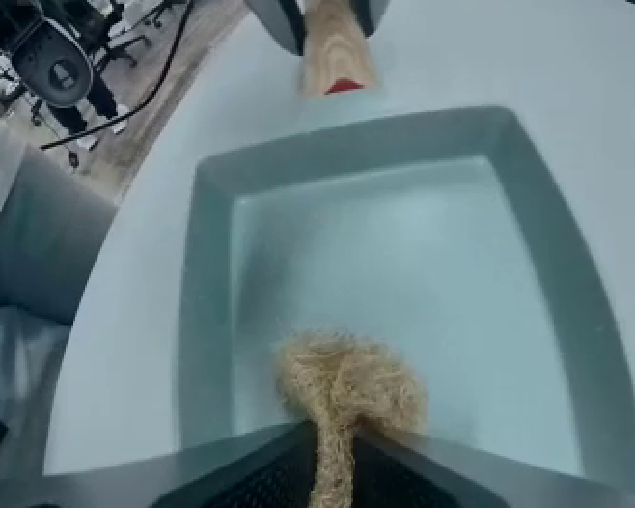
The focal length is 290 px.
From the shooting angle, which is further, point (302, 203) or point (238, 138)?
point (238, 138)

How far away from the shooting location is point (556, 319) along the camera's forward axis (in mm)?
91

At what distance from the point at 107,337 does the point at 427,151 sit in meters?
0.201

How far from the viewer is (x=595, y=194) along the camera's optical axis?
11.7 centimetres

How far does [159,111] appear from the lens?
144.7 cm

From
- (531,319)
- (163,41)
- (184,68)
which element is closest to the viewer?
(531,319)

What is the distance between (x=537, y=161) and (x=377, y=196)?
0.072 m

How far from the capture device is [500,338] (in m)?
0.098

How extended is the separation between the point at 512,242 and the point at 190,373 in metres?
0.145

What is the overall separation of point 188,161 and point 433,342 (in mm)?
186

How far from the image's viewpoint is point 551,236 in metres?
0.095

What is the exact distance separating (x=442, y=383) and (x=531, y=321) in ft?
0.147

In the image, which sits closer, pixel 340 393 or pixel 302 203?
pixel 340 393

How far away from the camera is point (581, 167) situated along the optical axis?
0.412 feet

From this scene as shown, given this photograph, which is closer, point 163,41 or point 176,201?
point 176,201

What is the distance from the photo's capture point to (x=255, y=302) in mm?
132

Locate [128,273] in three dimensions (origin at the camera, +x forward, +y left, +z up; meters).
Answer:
(0.164, 0.116, -0.010)

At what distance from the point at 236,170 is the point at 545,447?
0.177m

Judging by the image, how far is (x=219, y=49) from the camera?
0.252 meters

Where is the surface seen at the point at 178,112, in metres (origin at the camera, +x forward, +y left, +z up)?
(0.221, 0.113, 0.116)

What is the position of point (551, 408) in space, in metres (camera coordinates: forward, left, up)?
(0.080, -0.087, -0.056)

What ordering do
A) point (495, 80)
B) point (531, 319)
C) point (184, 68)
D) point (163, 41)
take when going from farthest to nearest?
point (163, 41) > point (184, 68) > point (495, 80) > point (531, 319)

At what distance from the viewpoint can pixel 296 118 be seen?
18.1 centimetres
